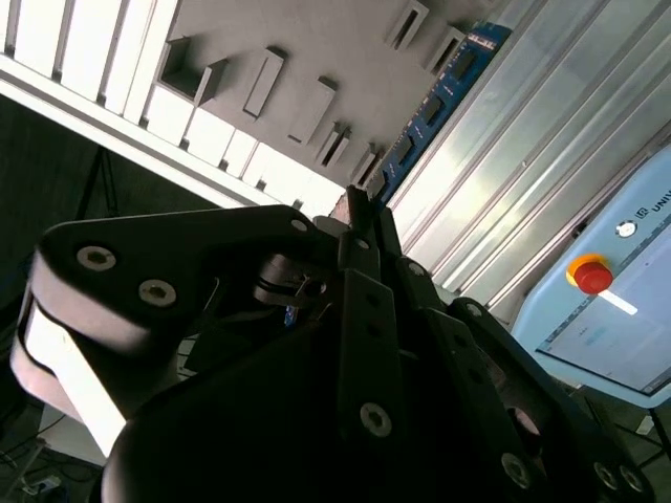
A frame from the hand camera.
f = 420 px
What's the depth to the pendant (centimetres)? Roughly is fine.
41
